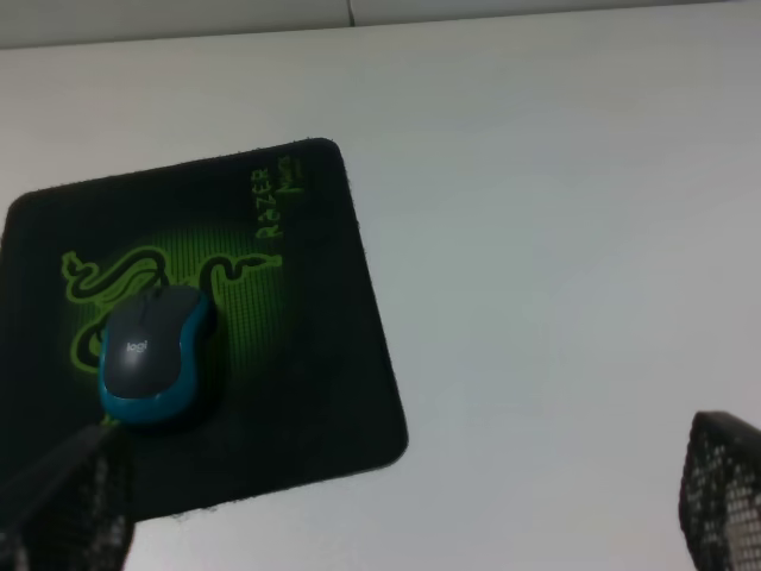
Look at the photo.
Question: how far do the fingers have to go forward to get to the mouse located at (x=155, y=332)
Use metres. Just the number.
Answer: 0.264

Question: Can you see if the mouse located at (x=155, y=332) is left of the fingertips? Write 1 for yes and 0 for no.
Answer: 1

